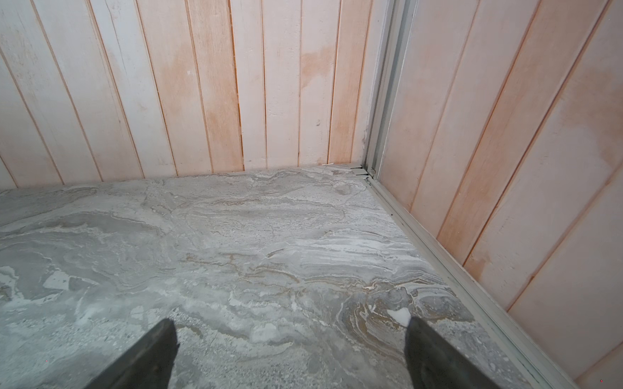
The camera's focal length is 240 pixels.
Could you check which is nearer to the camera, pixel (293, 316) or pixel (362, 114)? The nearer one is pixel (293, 316).
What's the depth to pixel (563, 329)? Estimated at 25 cm.
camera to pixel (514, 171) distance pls It's roughly 28 cm from the lens.
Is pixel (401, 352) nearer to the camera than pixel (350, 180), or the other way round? Closer: pixel (401, 352)
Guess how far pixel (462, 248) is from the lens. About 35 cm from the camera.
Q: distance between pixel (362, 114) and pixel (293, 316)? approx 39 cm
